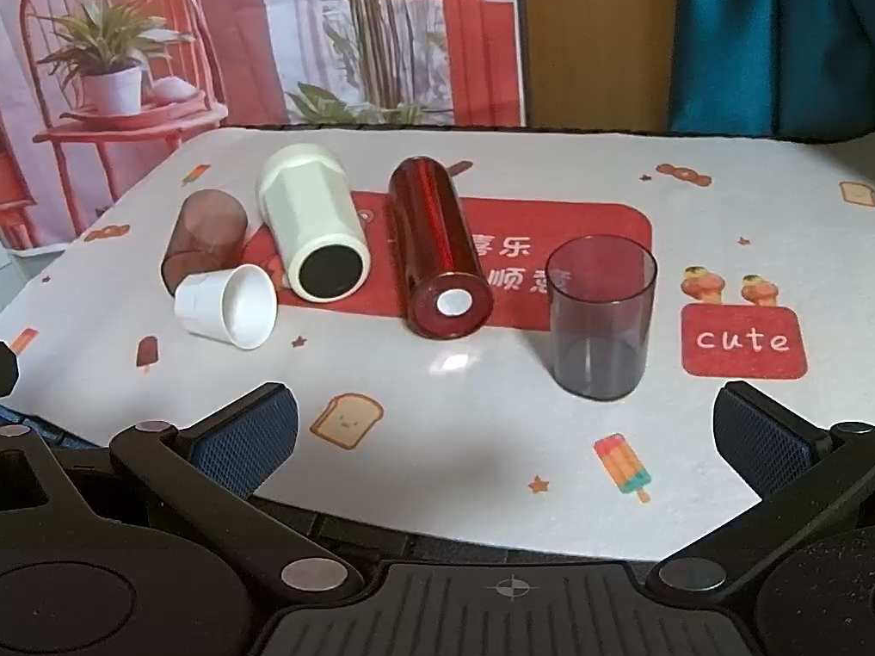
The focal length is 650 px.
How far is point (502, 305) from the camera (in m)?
0.505
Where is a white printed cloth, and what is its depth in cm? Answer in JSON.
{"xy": [793, 254], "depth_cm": 52.6}
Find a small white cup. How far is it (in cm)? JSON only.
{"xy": [227, 306], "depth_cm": 45.1}
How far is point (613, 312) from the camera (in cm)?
36.7
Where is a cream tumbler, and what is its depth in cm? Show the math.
Position in the image: (313, 221)
Endpoints: (272, 235), (356, 209)
Apparent span = √((356 − 272)² + (235 − 209)²) = 88 px
Actual span ≈ 7.3 cm
Depth = focal length × actual span / apparent span = 650 × 7.3 / 88 = 53.9 cm
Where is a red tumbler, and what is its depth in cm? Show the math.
Position in the image: (440, 247)
Endpoints: (395, 262), (471, 235)
Apparent span = √((471 − 395)² + (262 − 235)²) = 81 px
Actual span ≈ 6.4 cm
Depth = focal length × actual span / apparent span = 650 × 6.4 / 81 = 51.4 cm
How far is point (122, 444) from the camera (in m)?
0.078
